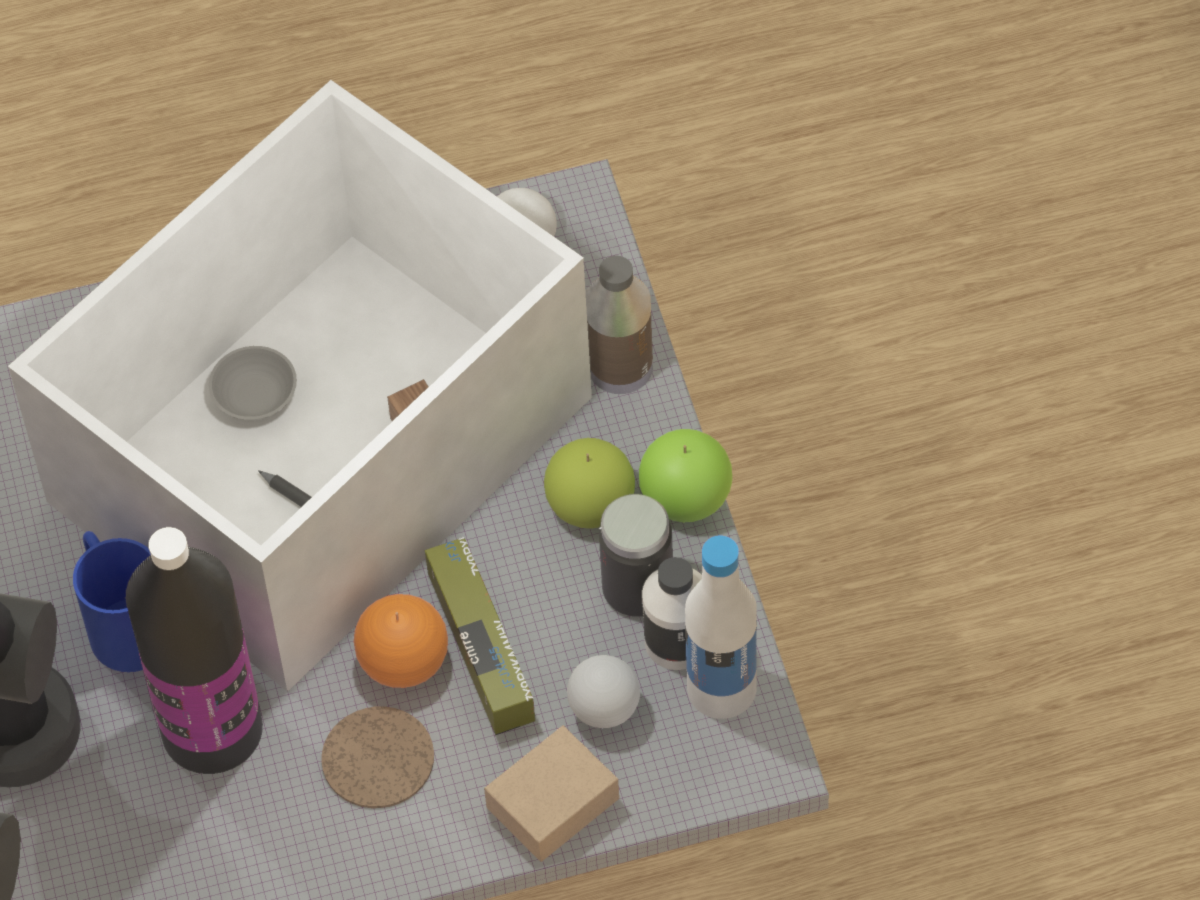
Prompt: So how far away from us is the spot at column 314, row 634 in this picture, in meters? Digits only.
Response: 3.41

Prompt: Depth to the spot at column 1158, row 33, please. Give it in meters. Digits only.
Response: 4.63

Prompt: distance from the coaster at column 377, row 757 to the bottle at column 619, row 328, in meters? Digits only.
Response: 0.44

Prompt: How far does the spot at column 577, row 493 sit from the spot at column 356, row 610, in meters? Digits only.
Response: 0.22

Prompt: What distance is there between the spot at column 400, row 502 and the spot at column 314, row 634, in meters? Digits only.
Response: 0.14

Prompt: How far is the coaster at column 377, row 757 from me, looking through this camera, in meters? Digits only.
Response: 3.39

